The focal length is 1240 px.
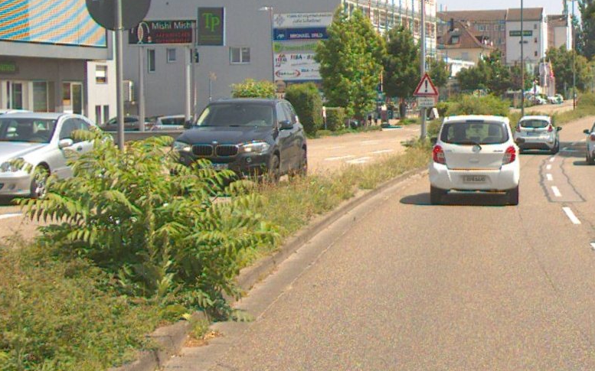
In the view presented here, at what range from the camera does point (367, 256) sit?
531 inches

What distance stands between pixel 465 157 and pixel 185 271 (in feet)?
39.7

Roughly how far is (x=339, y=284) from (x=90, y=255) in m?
2.72

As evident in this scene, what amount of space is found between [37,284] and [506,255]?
759 cm

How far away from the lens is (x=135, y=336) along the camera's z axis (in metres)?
7.79

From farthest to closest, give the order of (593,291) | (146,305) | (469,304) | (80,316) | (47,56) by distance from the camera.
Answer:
(47,56)
(593,291)
(469,304)
(146,305)
(80,316)

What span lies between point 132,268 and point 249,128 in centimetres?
1468

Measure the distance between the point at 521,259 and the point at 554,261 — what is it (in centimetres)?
36

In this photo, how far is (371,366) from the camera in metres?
7.74

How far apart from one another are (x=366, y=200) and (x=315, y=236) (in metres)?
6.53

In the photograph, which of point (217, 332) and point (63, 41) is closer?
point (217, 332)

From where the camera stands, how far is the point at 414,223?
17643 millimetres

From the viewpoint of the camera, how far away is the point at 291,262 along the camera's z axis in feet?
42.7

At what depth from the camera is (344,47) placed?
259ft

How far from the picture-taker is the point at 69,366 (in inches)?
264

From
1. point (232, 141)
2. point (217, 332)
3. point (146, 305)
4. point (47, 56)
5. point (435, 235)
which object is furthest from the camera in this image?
point (47, 56)

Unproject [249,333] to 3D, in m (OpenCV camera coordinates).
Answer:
(-0.33, 0.99, 8.85)

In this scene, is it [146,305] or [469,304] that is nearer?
[146,305]

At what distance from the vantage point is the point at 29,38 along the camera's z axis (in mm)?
51433

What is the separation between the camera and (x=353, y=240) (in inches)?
602

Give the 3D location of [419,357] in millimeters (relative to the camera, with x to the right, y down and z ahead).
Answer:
(779, 1052, 7958)

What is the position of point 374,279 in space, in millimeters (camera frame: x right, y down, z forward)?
(729, 842, 11694)

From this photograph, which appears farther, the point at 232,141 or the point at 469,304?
the point at 232,141
